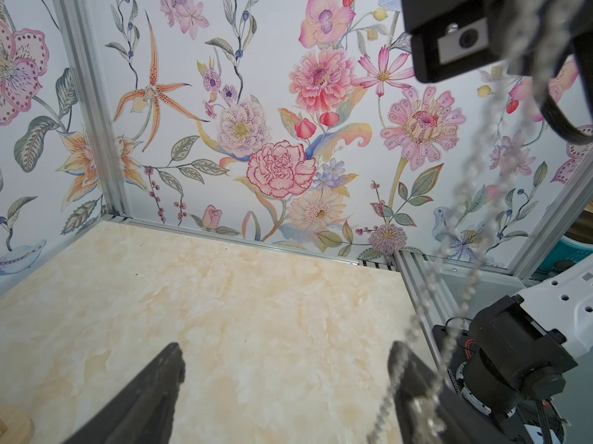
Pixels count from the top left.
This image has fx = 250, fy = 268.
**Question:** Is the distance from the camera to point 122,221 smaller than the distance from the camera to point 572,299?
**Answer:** no

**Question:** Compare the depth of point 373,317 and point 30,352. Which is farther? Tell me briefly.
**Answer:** Point 373,317 is farther.

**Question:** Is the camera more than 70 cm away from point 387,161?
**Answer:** no

